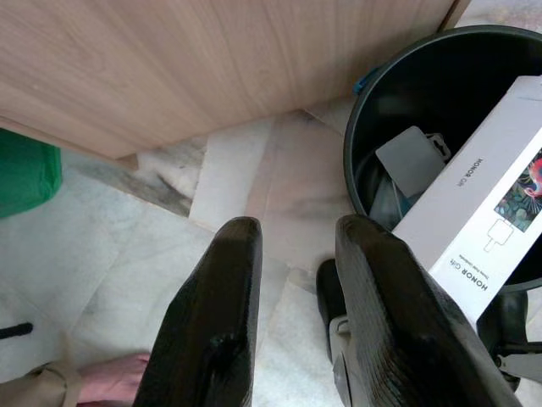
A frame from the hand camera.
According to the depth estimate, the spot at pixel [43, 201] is 0.782 meters from the camera.
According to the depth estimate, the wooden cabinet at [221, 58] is 0.426 meters from the camera.
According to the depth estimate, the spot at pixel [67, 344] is 0.744 meters from the camera.
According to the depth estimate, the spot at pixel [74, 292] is 0.752 meters from the camera.
